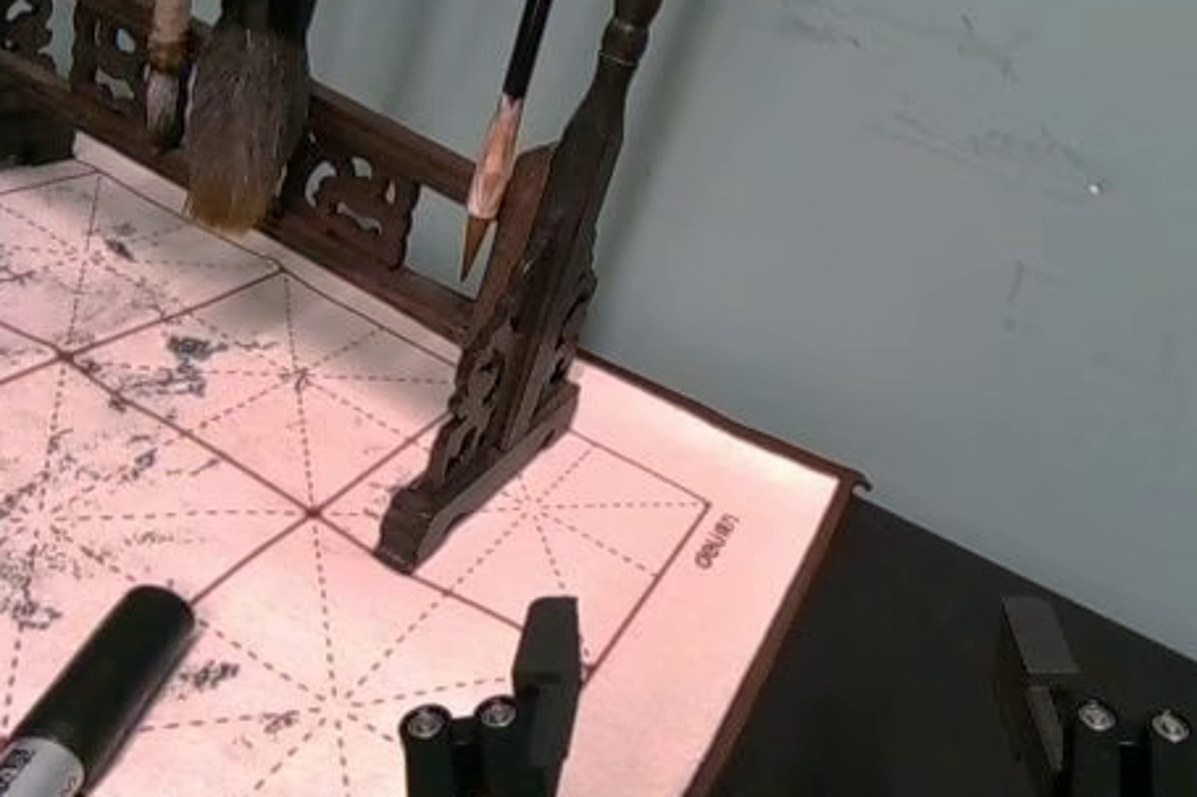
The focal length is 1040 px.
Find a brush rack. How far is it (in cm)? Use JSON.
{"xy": [359, 172], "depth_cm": 33.5}
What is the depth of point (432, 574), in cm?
31.0
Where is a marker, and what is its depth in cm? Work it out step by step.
Position in the image: (77, 724)
Edge pixels: (11, 740), (78, 791)
Apparent span = sqrt((78 - 11)^2 + (791 - 740)^2) = 84 px
Real span: about 1.7 cm
Depth = focal length * real span / apparent span = 1040 * 1.7 / 84 = 21.0 cm
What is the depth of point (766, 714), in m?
0.305
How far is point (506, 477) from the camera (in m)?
0.354
